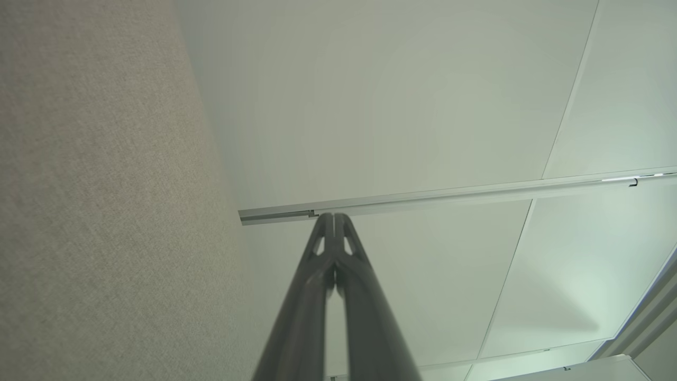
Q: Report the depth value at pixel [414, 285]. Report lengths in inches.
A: I'd say 40.7 in.
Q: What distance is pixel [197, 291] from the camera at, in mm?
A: I'd say 283 mm.
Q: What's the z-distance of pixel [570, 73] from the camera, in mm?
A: It's about 623 mm away.
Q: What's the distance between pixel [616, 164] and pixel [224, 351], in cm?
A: I'd say 113.7 cm.
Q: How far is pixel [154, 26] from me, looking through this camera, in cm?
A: Somewhere near 27.4 cm.
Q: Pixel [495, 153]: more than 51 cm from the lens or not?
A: yes
